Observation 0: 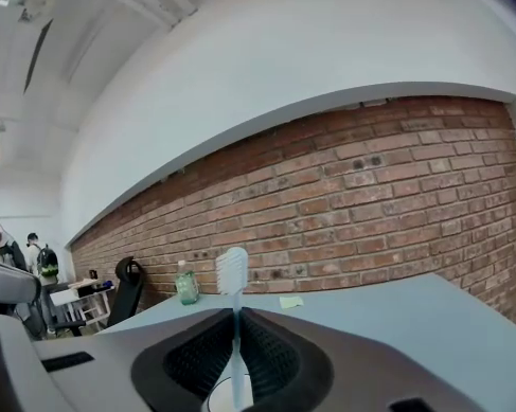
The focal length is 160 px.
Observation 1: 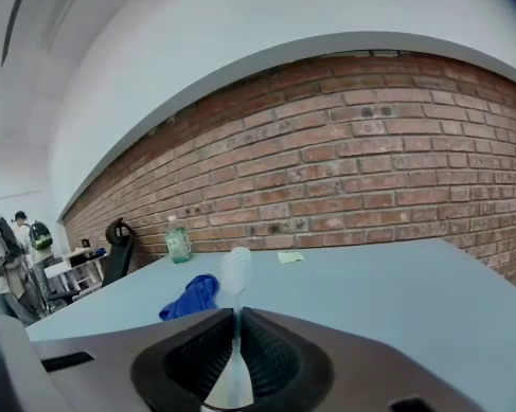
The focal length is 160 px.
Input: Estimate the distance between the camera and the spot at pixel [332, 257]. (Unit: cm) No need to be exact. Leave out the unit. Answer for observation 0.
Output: 57
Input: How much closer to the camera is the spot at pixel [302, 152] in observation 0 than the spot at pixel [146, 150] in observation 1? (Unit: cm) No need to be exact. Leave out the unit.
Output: 14
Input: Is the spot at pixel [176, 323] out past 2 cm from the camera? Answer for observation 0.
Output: yes
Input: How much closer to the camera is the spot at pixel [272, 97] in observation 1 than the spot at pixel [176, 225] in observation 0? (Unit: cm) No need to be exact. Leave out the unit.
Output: 26
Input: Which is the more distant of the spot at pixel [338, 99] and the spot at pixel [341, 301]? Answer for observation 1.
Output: spot at pixel [338, 99]
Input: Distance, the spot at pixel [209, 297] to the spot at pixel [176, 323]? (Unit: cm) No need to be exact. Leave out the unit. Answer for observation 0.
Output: 74
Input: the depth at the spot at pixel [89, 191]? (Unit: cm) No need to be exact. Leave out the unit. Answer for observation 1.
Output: 112
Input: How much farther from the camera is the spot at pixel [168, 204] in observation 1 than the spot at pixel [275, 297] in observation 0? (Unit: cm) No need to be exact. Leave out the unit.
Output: 19
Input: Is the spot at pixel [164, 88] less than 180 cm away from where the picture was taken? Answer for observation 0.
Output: yes
